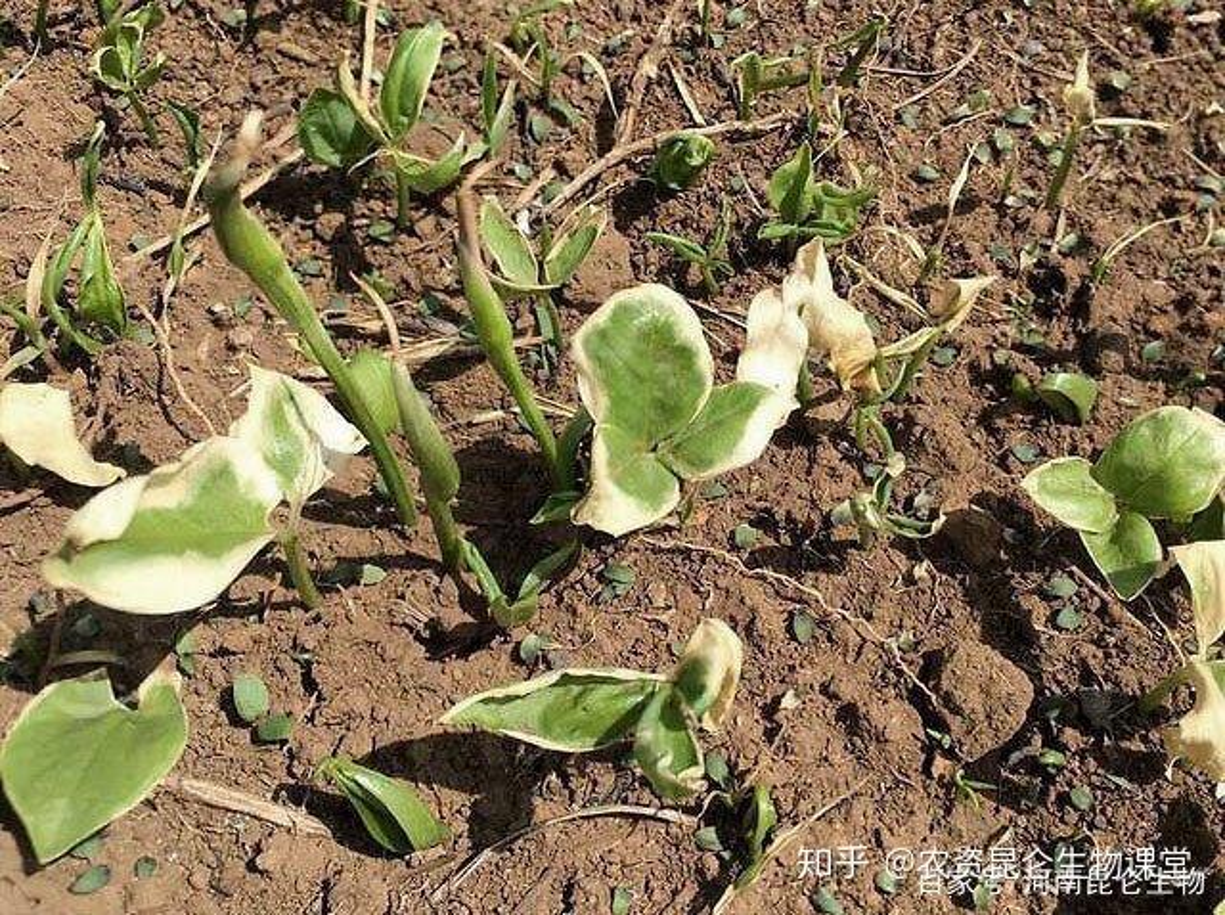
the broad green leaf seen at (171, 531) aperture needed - 2.8cm.
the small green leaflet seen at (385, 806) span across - 1.3cm.
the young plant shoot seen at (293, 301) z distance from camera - 41.2cm.
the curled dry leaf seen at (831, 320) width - 1.3cm.
